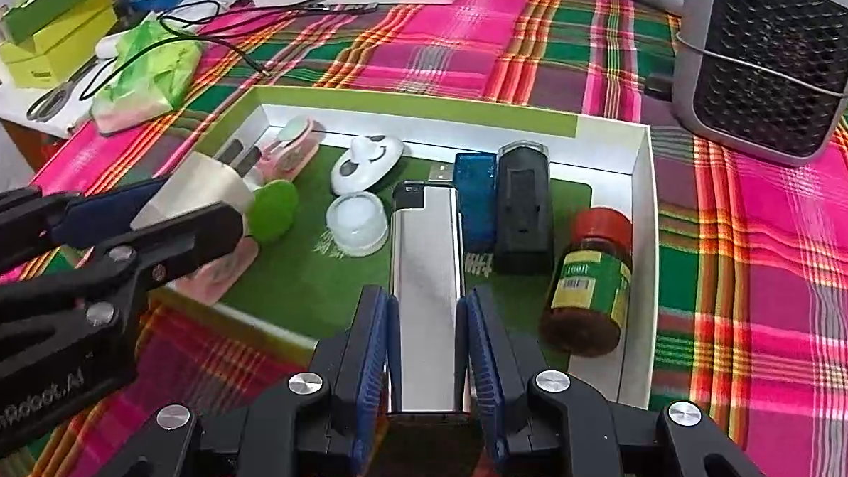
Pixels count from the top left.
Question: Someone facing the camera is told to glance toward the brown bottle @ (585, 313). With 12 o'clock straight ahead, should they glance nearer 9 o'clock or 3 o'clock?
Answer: 9 o'clock

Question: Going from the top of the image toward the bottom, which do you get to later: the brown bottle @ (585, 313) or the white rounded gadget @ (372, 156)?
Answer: the brown bottle

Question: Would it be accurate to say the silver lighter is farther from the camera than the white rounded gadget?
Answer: no

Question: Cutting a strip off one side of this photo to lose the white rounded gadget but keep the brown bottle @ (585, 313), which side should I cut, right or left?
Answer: left

